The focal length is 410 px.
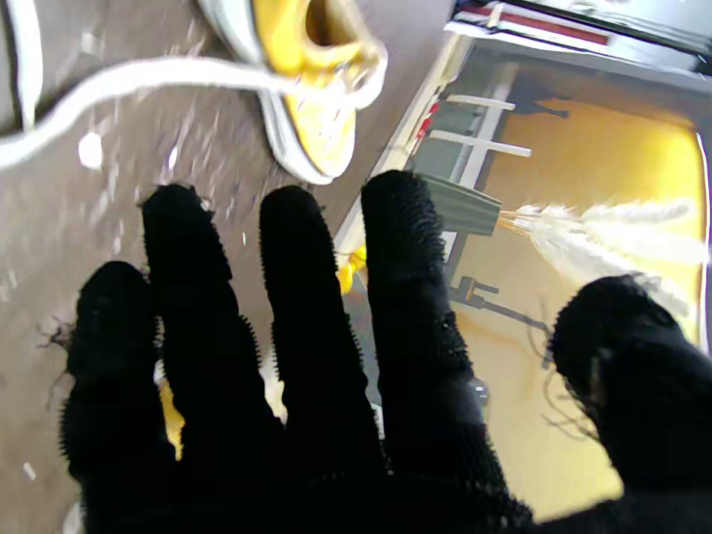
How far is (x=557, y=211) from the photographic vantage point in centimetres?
74.1

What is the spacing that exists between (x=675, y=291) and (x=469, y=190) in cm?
34.1

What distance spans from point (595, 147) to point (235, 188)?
0.748 m

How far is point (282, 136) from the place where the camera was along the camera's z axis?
30.6 cm

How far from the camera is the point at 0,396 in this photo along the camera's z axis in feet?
0.531

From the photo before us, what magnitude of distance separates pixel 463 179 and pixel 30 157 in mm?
707

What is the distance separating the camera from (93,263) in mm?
194

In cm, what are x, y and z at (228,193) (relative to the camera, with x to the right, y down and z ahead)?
(-10.0, -5.8, 30.7)

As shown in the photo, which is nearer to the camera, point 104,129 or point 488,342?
point 104,129

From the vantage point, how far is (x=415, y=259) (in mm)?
97

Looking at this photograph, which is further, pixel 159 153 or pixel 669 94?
pixel 669 94

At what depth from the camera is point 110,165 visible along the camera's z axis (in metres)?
0.182

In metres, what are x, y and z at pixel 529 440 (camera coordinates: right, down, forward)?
(0.219, 0.221, 0.541)

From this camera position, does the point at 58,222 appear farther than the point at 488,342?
No

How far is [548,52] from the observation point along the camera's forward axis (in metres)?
0.957

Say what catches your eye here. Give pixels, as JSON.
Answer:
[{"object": "shoe", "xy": [312, 110]}, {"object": "looped lace", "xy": [61, 110]}]

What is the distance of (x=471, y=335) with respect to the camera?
61.1 cm

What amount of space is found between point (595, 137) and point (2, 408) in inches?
37.44
